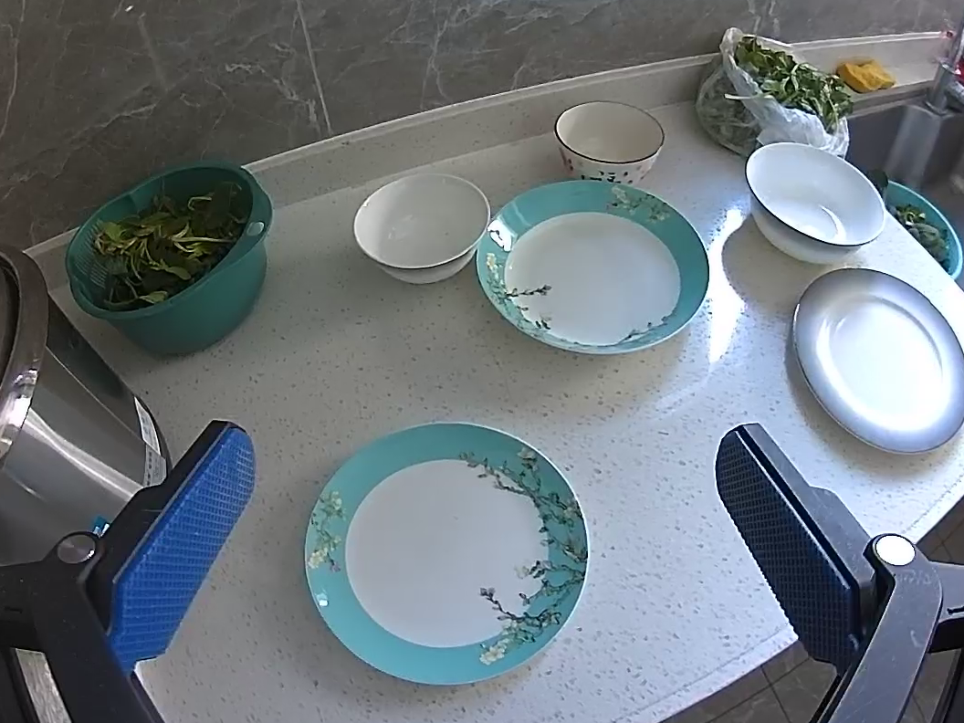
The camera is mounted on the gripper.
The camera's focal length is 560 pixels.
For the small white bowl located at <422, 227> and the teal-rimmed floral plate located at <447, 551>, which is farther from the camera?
the small white bowl
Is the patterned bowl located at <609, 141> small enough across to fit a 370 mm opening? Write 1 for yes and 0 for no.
1
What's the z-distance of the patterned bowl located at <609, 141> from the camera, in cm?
roughly 82.4 cm
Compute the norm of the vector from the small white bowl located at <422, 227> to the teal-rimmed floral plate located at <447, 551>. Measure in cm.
roughly 41.4 cm
